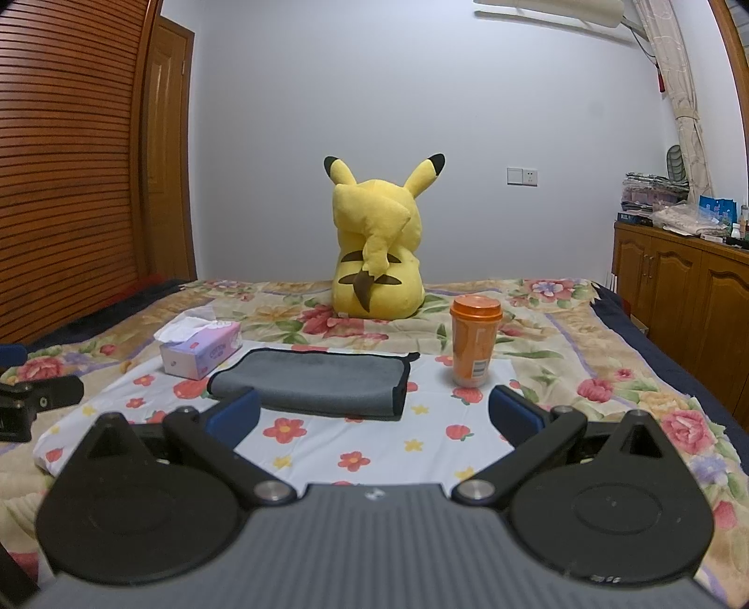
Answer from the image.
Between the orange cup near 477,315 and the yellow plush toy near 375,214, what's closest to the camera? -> That's the orange cup.
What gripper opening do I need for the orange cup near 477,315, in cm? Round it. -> Just about 6 centimeters.
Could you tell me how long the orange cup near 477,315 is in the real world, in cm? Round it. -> It measures roughly 14 centimeters.
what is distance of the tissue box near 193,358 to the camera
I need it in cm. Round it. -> Looks like 52 centimeters.
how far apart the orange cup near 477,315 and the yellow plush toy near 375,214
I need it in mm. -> I'd say 406 millimeters.
